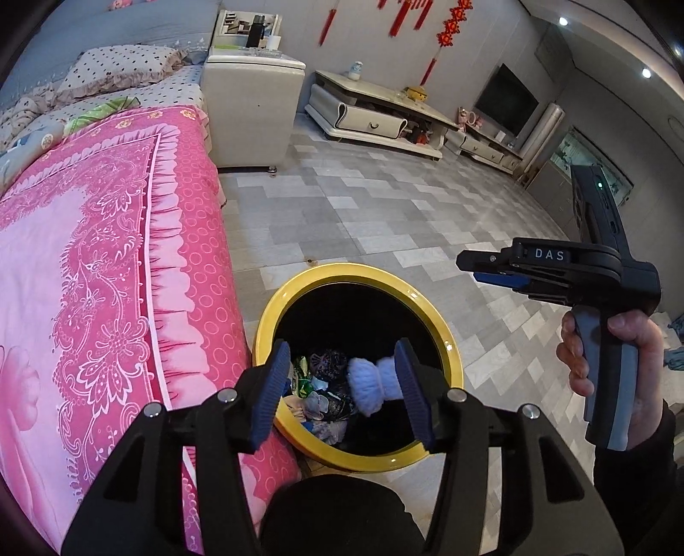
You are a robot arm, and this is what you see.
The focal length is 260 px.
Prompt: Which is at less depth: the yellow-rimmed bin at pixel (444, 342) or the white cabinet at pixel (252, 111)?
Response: The yellow-rimmed bin.

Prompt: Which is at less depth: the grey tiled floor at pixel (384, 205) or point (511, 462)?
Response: Point (511, 462).

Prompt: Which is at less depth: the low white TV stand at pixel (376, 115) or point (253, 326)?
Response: Point (253, 326).

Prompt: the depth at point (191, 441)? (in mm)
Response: Roughly 63 mm.

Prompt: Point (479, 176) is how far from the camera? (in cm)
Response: Roughly 272.3 cm.

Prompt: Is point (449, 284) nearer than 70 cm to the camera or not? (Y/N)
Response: N.

